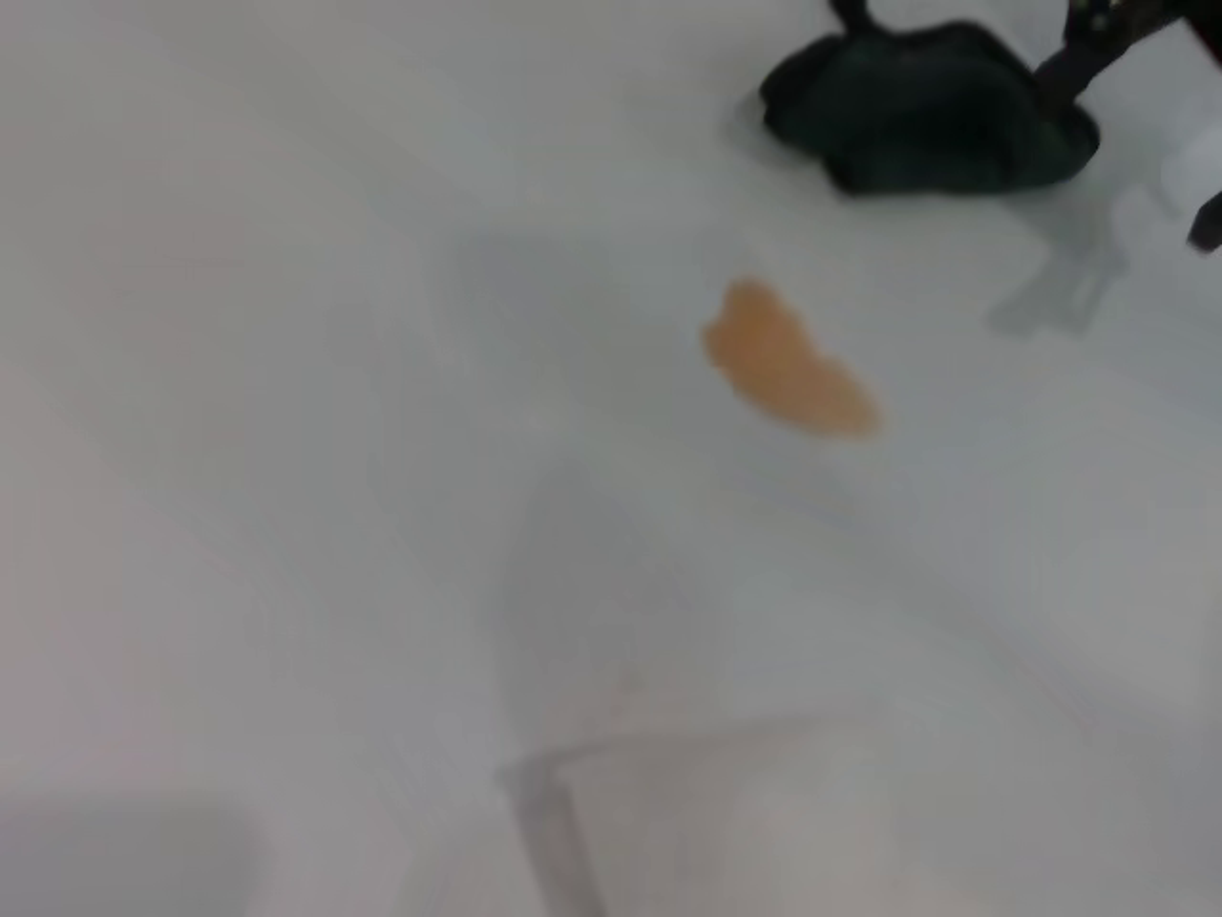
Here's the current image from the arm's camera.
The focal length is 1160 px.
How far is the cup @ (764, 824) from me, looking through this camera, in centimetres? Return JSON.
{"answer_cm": 29.9}
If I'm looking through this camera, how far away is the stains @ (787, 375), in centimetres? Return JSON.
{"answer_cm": 37.1}
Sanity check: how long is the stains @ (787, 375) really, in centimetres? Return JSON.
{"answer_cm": 5.8}
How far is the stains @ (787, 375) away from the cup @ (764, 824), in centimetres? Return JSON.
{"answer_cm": 14.2}
